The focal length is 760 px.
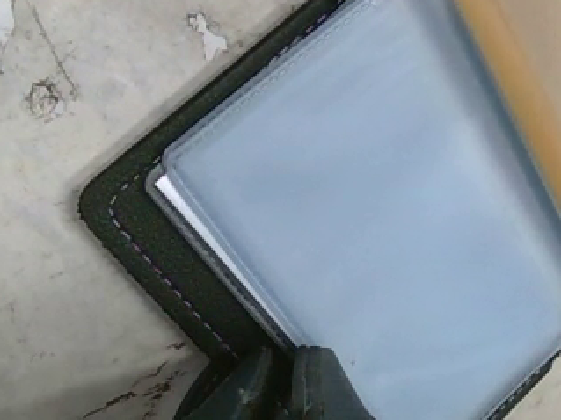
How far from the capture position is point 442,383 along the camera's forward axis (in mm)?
163

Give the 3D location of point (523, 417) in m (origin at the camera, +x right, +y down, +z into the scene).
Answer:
(0.062, 0.053, 0.188)

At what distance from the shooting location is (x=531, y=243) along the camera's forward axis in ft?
0.54

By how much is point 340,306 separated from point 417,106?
4.2cm

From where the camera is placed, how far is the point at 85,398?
140 mm

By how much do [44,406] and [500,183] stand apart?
3.95 inches

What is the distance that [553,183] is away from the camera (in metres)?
0.16

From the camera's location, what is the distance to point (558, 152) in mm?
160

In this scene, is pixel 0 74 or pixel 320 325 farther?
pixel 320 325

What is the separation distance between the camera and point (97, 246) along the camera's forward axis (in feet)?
0.45

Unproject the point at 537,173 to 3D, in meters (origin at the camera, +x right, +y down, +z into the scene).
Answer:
(0.055, -0.008, 0.161)

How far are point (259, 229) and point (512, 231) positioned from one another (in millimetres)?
58

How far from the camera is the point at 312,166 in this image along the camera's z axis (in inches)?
5.63

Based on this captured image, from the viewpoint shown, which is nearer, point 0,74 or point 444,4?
point 0,74

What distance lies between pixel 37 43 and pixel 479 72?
8.3 cm

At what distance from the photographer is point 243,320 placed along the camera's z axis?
14.4cm

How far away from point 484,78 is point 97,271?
8.4cm

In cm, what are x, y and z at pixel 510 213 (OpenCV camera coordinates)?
(5.0, 0.1, 16.2)

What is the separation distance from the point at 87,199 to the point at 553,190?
97 millimetres

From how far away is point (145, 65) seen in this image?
13.4 cm
